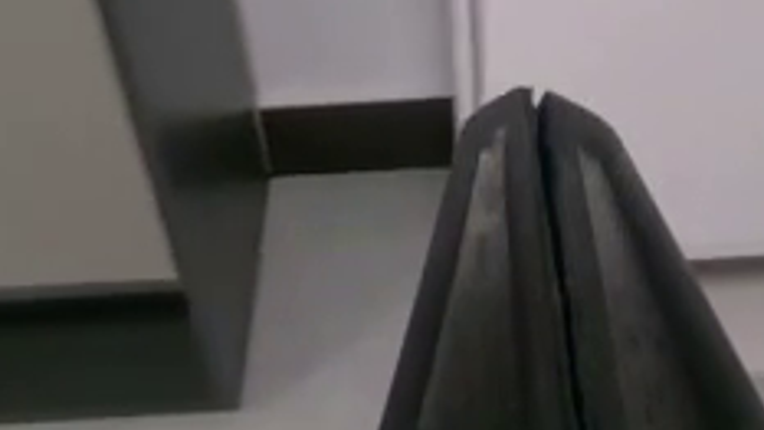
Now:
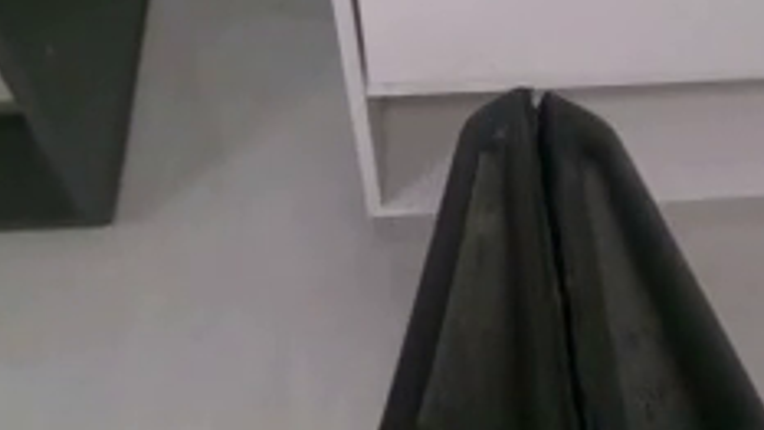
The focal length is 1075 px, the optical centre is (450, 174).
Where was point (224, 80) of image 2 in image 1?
[336, 282]
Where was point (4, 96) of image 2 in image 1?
[169, 274]
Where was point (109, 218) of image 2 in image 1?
[237, 404]
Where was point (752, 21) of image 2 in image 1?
out of view
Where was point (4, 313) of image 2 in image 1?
out of view
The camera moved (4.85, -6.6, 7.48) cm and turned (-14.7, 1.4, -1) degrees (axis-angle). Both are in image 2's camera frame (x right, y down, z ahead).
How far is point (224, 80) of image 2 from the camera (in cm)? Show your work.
Match in image 1: (336, 282)
Lens distortion: small
With the camera's turn undone = (336, 282) rotated by (14.7, -1.4, 1) degrees = (309, 2)
Disparity in x = 309 - 224 = 85 px
Pixels from centre = 309 - 450 = -141 px
Depth = (focal length * move right - pixels from centre * move ahead) / disparity = (1075 * 4.85 - (-141) * 7.48) / 85 = (5213.75 - (-1054.68)) / 85 = 6268.43 / 85 = 73.7 cm
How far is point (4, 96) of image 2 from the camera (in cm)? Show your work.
Match in image 1: (169, 274)
Lens distortion: small
With the camera's turn undone = (169, 274) rotated by (14.7, -1.4, 1) degrees = (138, -9)
Disparity in x = 138 - 4 = 134 px
Pixels from centre = 138 - 450 = -312 px
Depth = (focal length * move right - pixels from centre * move ahead) / disparity = (1075 * 4.85 - (-312) * 7.48) / 134 = (5213.75 - (-2333.76)) / 134 = 7547.51 / 134 = 56.3 cm
